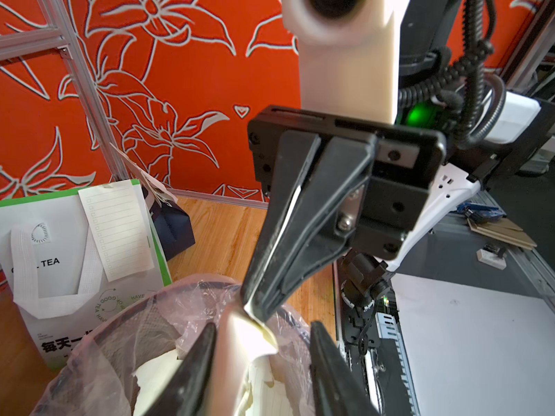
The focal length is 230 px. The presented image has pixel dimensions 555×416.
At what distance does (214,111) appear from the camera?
636mm

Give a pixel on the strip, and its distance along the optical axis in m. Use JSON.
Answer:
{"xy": [244, 345], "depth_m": 0.084}

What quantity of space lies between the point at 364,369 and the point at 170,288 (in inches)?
15.70

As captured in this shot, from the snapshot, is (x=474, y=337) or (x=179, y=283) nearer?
(x=179, y=283)

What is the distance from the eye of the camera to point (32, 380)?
382mm

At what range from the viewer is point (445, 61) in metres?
0.173

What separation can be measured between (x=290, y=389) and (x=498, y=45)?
71.3 centimetres

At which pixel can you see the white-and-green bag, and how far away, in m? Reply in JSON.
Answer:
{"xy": [118, 230], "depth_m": 0.350}

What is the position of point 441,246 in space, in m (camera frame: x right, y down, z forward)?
(0.460, 0.101, 0.688)

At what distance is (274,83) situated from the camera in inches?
22.66

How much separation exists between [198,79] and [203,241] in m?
0.396

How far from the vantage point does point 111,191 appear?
0.339 meters

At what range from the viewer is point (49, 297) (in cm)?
32.2

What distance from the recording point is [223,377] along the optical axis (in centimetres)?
8.2

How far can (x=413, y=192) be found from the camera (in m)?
0.119

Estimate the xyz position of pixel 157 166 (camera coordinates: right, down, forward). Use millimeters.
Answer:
(-415, -133, 776)

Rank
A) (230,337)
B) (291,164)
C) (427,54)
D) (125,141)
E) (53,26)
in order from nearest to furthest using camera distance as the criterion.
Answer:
1. (230,337)
2. (291,164)
3. (427,54)
4. (53,26)
5. (125,141)

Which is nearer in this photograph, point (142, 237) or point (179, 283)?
point (179, 283)

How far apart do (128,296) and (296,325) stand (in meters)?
0.308
